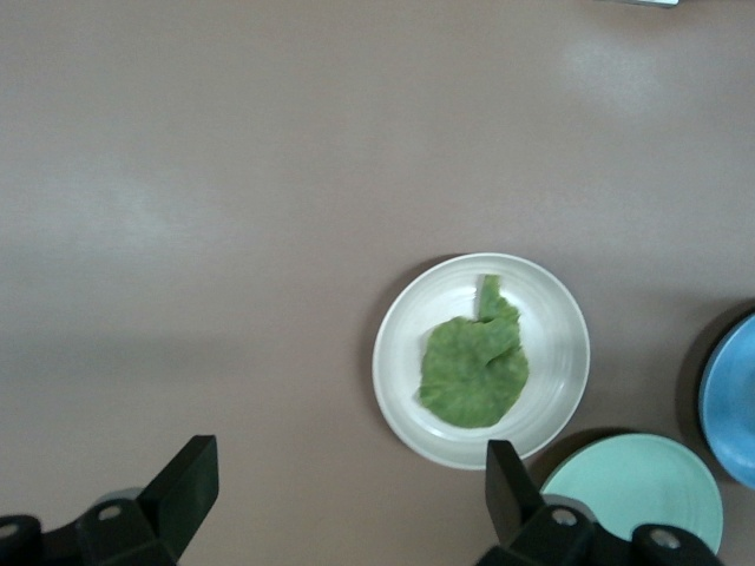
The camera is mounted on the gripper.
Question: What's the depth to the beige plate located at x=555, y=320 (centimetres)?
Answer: 42.1 centimetres

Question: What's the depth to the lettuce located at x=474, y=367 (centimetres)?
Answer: 41.6 centimetres

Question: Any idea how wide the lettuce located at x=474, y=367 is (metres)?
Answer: 0.115 metres

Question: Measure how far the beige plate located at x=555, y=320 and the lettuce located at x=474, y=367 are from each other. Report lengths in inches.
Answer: 3.4 inches

